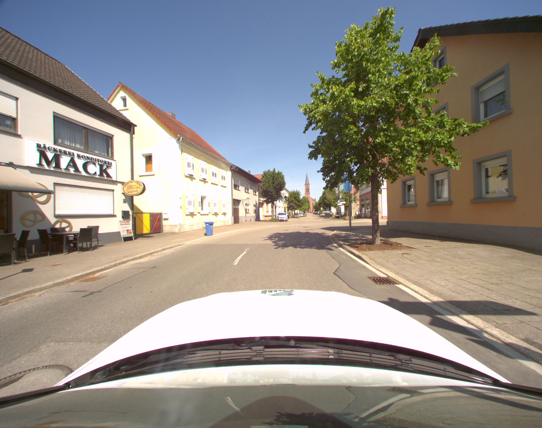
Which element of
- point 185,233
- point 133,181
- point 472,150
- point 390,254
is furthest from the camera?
point 185,233

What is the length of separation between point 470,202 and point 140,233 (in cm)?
1757

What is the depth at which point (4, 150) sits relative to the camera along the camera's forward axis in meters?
6.70

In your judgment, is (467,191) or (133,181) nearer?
(467,191)

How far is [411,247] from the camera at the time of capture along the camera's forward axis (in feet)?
23.5

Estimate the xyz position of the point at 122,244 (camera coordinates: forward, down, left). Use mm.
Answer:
(9934, 1522, 7446)

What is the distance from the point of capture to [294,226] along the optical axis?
20048 millimetres

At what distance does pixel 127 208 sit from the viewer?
11098mm

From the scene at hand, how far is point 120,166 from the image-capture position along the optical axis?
10.7 m

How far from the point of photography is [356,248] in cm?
752

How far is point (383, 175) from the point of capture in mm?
8073

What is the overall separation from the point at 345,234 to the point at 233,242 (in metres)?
6.44

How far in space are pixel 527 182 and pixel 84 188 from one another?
54.4 feet

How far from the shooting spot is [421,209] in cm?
1073

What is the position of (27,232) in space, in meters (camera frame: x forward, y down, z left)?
(6.63, 0.62, 8.09)

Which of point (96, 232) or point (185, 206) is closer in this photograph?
point (96, 232)

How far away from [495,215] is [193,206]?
57.3 ft

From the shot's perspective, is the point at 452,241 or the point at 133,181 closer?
the point at 452,241

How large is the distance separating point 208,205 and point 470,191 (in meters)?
18.2

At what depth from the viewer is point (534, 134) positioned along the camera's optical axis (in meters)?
6.02

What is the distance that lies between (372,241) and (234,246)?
19.2ft

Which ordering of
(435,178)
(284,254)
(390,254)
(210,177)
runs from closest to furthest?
(390,254) → (284,254) → (435,178) → (210,177)

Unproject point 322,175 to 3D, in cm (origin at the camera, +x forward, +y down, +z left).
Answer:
(921, -169, -218)
